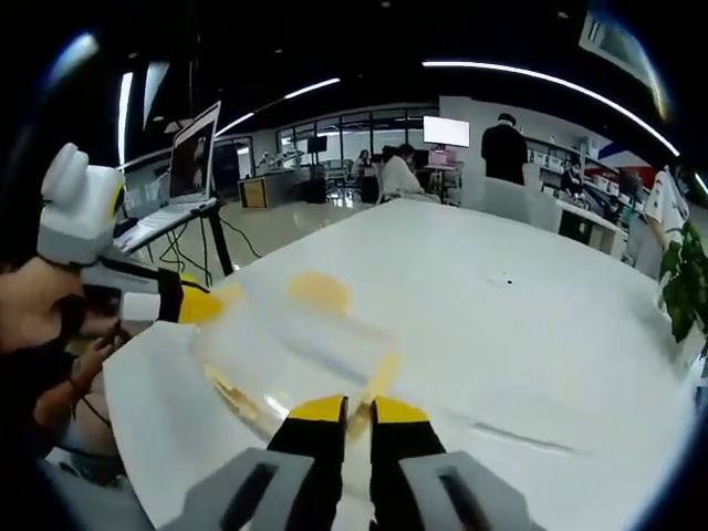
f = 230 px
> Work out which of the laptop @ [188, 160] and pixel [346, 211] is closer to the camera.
The laptop @ [188, 160], by the look of it.
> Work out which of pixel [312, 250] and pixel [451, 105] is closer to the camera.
Pixel [312, 250], by the look of it.
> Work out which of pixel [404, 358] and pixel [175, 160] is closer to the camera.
Pixel [404, 358], by the look of it.
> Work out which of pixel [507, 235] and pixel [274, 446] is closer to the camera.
Pixel [274, 446], by the look of it.
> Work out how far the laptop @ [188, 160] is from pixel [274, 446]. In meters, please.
Straight line: 0.665 metres.
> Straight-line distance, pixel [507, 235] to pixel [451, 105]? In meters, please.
The distance is about 4.536 metres.
